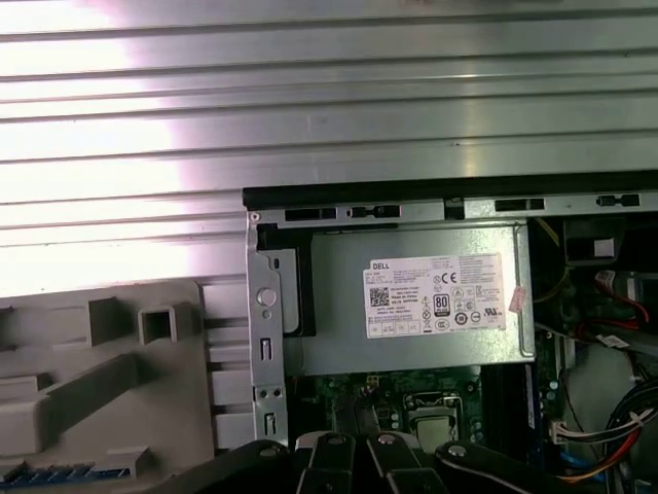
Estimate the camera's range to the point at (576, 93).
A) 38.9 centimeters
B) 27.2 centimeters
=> A
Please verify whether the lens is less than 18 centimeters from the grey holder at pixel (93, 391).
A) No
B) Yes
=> A
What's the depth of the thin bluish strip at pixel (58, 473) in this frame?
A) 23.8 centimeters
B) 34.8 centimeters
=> B
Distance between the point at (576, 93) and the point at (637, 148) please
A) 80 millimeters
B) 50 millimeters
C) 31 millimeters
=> A
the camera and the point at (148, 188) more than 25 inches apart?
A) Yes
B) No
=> B
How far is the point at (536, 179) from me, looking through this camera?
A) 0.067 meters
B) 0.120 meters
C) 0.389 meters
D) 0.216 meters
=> D
